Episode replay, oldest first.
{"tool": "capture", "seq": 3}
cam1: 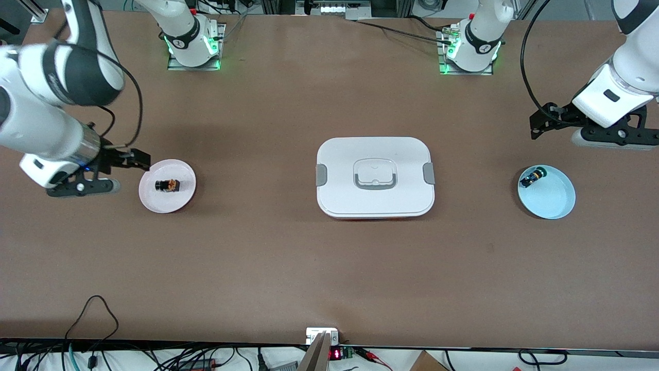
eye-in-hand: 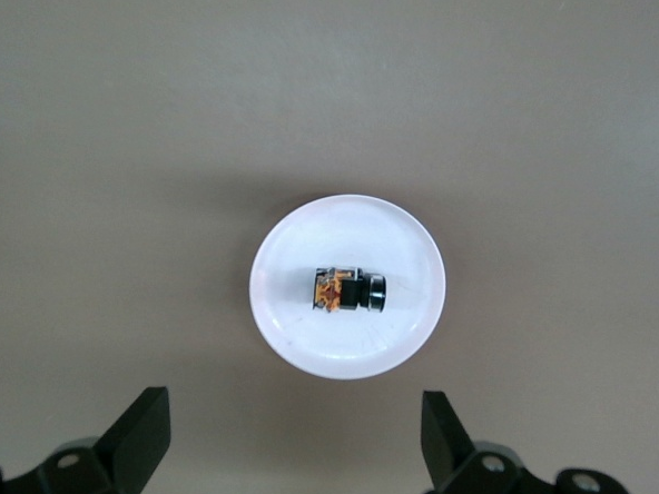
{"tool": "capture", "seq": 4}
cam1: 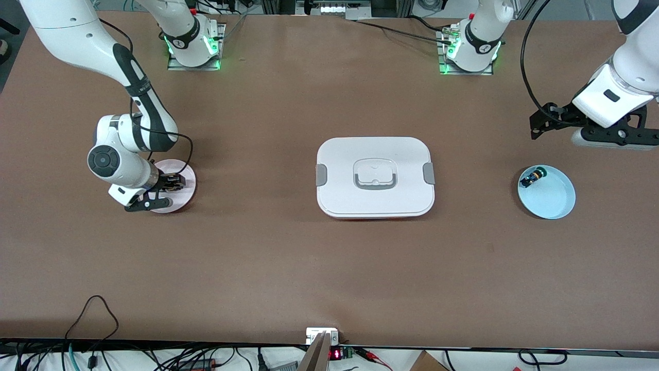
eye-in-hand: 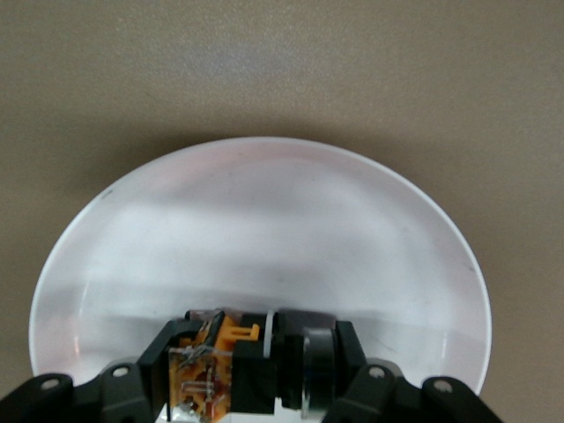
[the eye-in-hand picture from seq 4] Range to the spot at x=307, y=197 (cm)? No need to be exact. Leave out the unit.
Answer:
13
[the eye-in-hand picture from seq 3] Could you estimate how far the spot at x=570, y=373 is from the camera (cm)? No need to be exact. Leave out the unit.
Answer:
46
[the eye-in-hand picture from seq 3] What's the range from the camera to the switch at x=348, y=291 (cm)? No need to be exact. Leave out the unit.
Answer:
40
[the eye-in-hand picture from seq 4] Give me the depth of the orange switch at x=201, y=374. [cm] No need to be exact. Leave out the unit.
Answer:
12
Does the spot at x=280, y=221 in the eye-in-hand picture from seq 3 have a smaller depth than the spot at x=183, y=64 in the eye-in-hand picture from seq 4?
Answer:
No
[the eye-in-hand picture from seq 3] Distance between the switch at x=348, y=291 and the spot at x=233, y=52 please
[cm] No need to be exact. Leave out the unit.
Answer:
23
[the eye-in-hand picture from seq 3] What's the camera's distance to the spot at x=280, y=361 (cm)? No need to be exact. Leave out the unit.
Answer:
44
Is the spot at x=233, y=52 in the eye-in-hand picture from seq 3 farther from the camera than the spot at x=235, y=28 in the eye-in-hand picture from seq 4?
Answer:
Yes
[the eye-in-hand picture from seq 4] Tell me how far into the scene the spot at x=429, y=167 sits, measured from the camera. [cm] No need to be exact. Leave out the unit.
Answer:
14
